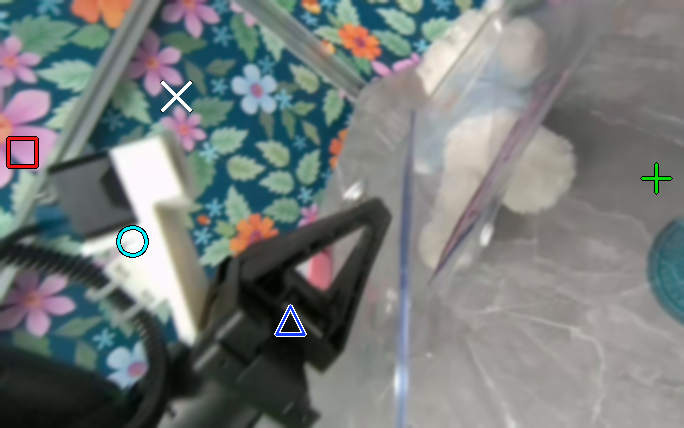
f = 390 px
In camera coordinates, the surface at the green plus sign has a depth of 31.5 centimeters.
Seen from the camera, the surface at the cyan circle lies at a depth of 17.7 centimeters.
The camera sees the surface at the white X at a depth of 73.0 centimeters.
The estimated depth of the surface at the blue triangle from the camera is 19.5 centimeters.
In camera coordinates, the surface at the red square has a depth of 61.8 centimeters.
